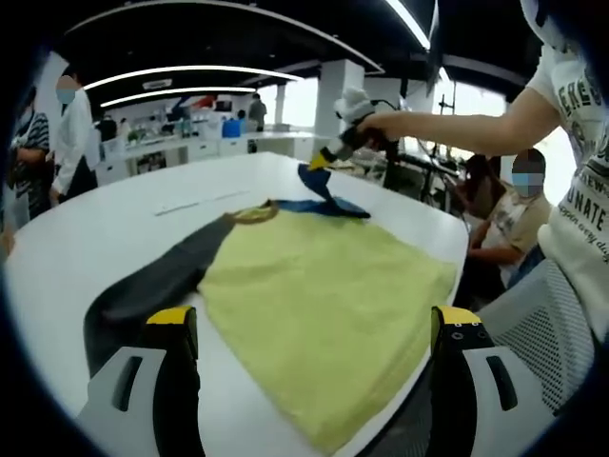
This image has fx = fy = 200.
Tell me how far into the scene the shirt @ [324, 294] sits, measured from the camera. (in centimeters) roughly 25.0 cm
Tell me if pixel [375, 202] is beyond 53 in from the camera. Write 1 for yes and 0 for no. 0
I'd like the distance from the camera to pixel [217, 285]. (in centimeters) roughly 23.6 cm
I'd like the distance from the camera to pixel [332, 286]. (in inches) roughly 10.4 in
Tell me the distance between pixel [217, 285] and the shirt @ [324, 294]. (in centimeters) roughly 14.1 cm
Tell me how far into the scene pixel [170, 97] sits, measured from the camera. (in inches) roughly 156.9 in
